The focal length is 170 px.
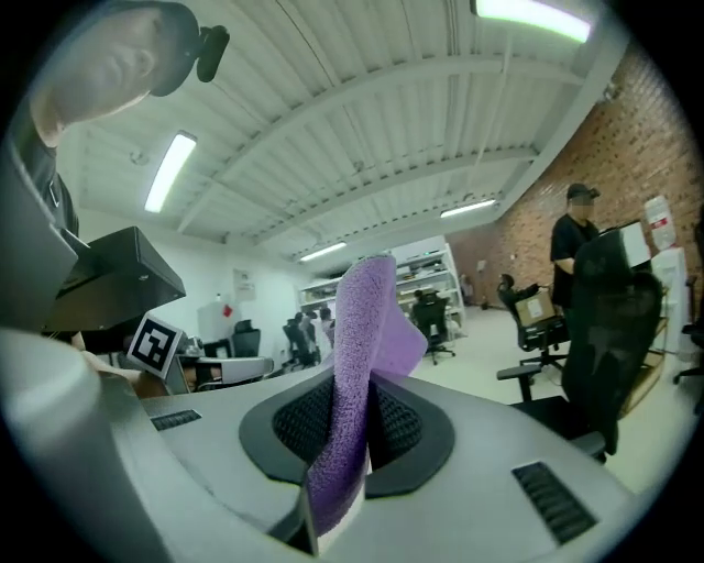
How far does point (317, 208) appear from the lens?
4203 mm

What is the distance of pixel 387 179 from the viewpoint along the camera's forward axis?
134.75 inches

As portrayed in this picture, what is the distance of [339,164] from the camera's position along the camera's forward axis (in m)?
2.892

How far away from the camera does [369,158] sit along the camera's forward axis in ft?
9.267

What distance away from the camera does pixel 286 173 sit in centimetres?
286.1

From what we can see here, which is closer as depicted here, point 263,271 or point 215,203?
point 215,203

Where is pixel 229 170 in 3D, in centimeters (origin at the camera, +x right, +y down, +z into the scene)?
(-193.4, -196.4, 208.5)

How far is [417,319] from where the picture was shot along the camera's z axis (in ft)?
13.104

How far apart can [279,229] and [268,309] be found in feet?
8.604

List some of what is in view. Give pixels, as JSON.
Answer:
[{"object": "cloth", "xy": [358, 363]}]

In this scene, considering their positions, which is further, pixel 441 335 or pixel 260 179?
pixel 441 335

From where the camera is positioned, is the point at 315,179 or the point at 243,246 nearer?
the point at 315,179

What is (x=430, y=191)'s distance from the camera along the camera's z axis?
13.338 feet

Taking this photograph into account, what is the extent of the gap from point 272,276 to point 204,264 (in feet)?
7.872

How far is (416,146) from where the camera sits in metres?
2.524

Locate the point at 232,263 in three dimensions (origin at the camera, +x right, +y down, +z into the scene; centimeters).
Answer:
(-337.9, -76.9, 438.4)

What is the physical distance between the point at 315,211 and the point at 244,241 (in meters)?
2.675

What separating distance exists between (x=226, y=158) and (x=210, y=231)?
108.87 inches
